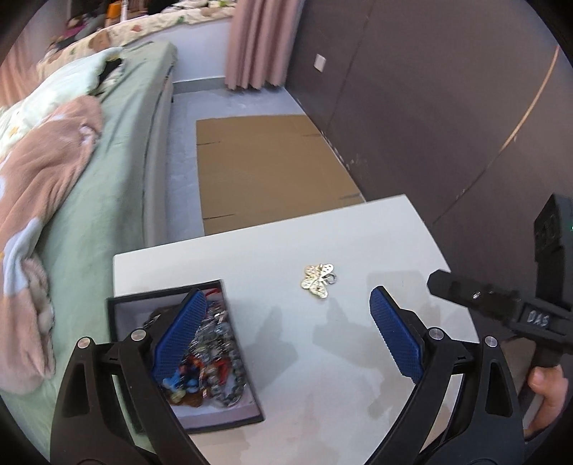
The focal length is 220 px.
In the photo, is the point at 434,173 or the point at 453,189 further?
the point at 434,173

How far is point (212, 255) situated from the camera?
232mm

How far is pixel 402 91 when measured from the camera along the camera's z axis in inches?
23.97

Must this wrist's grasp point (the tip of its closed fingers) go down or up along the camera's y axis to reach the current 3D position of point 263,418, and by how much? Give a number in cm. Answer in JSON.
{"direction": "down", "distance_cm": 10.1}

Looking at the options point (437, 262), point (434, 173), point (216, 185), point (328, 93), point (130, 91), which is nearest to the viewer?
point (437, 262)

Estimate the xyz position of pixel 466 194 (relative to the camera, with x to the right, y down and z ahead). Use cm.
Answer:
(54.1, -10.6, 49.8)

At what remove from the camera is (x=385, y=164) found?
2.650 feet

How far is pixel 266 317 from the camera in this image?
0.689 ft

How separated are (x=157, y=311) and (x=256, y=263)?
0.12 metres

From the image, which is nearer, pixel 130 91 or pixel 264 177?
pixel 130 91

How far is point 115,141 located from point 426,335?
515 mm

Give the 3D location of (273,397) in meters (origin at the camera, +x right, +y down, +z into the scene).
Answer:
(-0.014, 0.162, 0.166)

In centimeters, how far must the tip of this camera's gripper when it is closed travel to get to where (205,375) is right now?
10.7

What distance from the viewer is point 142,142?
425 millimetres

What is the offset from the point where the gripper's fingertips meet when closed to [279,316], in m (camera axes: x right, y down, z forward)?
(-0.007, 0.054, 0.083)

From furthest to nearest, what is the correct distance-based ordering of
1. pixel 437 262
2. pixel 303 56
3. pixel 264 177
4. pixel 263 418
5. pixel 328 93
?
1. pixel 303 56
2. pixel 328 93
3. pixel 264 177
4. pixel 437 262
5. pixel 263 418

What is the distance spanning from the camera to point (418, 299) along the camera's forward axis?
24.9cm

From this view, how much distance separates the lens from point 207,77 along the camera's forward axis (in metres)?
1.24

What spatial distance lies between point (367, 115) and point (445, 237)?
0.59m

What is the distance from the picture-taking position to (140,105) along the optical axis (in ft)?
1.34

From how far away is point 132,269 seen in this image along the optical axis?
200mm

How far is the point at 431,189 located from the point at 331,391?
700 mm

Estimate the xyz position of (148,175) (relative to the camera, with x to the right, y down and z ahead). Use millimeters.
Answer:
(-372, -146, 494)

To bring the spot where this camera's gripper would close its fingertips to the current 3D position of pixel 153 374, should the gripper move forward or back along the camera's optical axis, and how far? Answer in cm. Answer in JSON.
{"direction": "back", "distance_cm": 8.1}

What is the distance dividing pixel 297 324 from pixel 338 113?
1080mm

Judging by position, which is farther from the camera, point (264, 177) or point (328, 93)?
point (328, 93)

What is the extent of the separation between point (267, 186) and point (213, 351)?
0.80 metres
